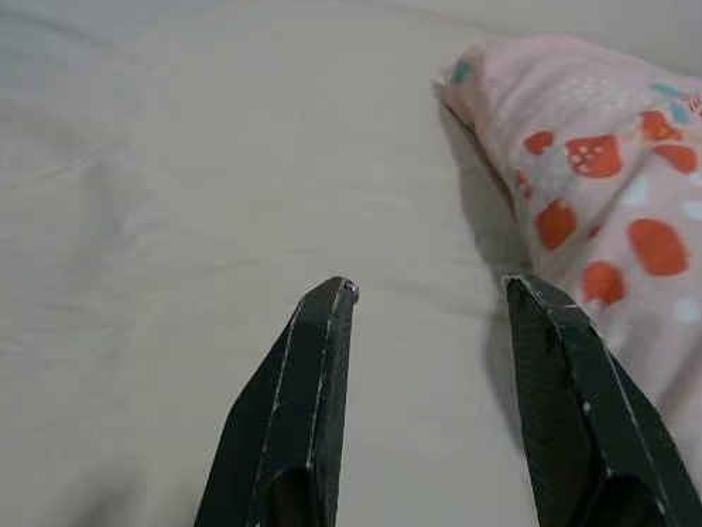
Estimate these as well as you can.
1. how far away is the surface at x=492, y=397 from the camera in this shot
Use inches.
12.5 inches
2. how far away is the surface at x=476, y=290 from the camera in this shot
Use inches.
15.1 inches
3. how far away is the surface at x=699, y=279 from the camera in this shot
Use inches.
10.3 inches
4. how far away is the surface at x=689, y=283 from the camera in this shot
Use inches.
10.3 inches
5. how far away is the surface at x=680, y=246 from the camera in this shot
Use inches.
10.9 inches
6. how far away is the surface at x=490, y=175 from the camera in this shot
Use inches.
20.0 inches
